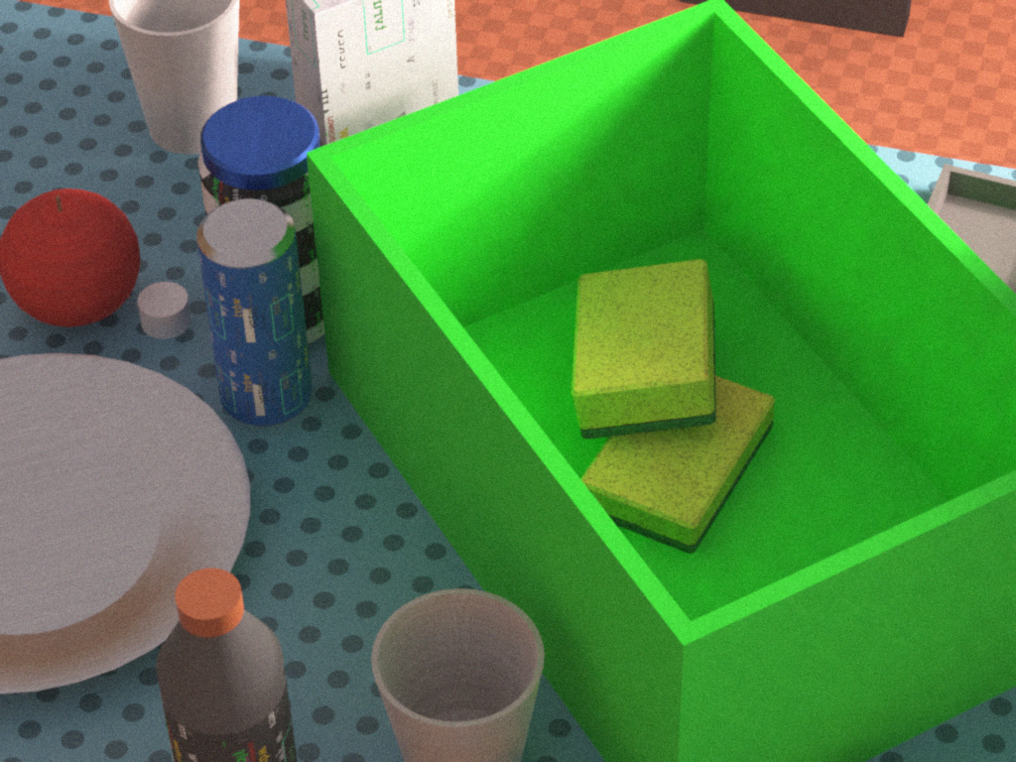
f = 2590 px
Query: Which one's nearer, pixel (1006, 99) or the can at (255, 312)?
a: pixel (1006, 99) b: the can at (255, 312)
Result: b
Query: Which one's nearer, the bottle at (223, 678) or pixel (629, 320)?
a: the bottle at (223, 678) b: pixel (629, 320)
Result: a
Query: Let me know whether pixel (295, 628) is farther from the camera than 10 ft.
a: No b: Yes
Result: a
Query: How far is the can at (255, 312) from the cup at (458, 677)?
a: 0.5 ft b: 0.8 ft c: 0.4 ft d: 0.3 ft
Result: b
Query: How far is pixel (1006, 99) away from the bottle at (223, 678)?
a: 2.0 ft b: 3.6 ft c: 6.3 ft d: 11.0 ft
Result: c
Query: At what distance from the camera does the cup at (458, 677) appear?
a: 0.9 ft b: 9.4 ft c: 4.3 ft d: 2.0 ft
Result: c
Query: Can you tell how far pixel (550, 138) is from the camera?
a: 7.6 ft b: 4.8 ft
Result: b
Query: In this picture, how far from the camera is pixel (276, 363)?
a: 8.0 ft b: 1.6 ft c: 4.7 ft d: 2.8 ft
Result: c
